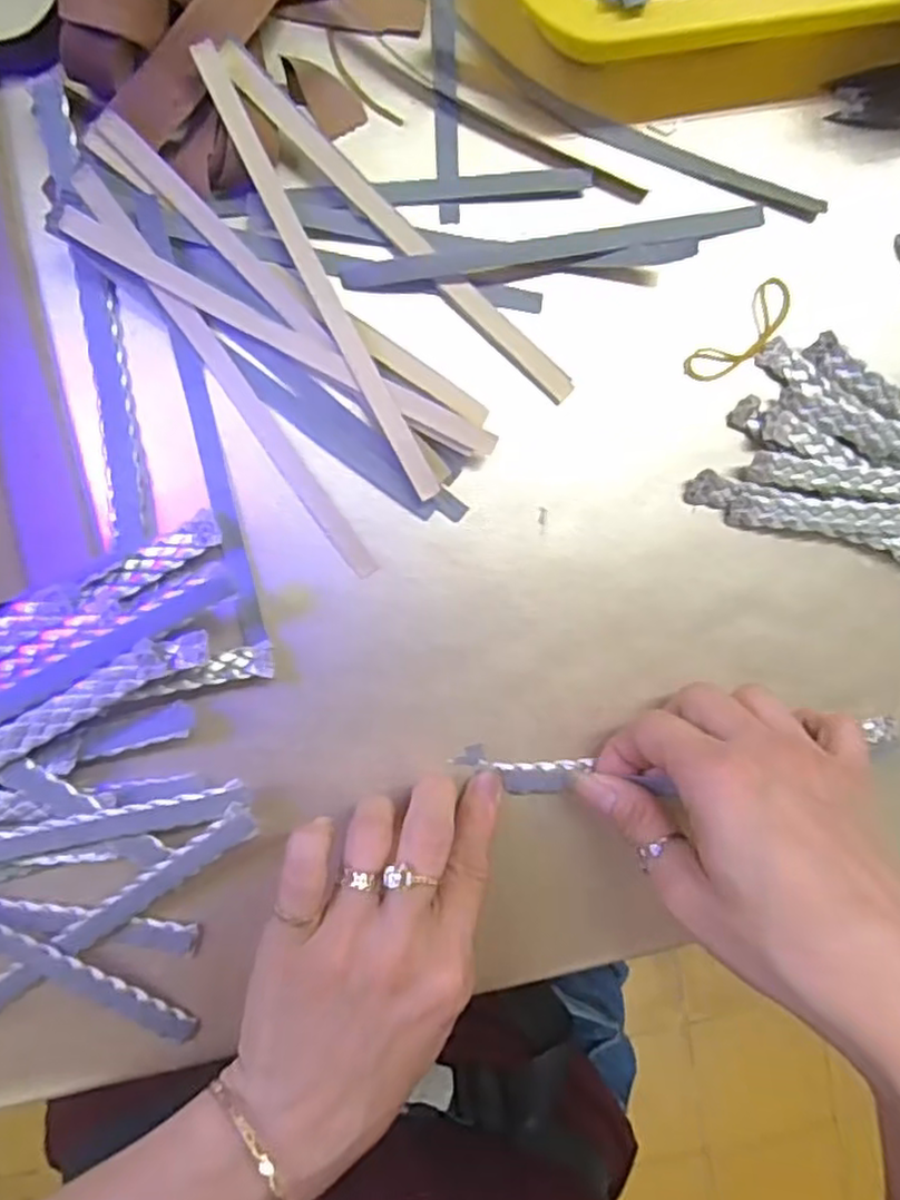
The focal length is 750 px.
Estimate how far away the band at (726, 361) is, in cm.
30.3
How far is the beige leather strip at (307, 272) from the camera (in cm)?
27.4
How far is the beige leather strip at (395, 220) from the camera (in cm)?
27.9
